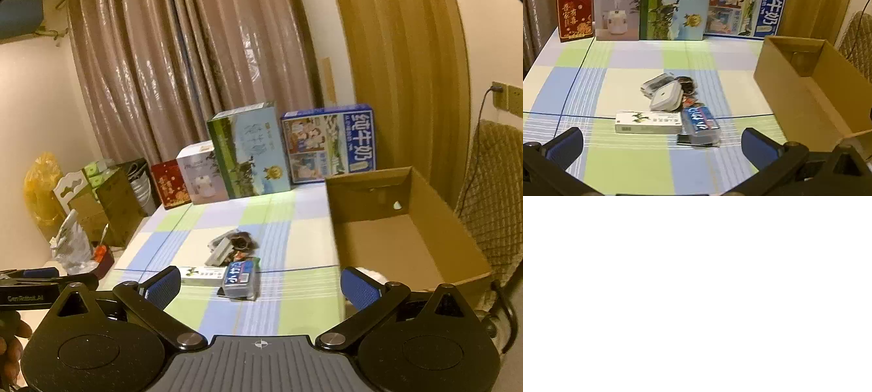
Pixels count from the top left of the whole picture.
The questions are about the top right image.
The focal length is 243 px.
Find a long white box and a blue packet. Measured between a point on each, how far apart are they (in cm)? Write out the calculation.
Long white box: pixel (648, 122), depth ≈ 44.8 cm
Blue packet: pixel (701, 125), depth ≈ 42.9 cm
Gap in the image plane ≈ 9.6 cm
Depth gap = 44.8 - 42.9 = 1.9 cm
Straight-line distance = √(gap in the image plane² + depth gap²) = √(9.6² + 1.9²) = 9.8 cm
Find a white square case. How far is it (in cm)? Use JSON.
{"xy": [668, 95], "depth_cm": 47.3}
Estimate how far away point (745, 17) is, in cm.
76.6
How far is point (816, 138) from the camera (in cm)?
34.9
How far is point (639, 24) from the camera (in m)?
0.711
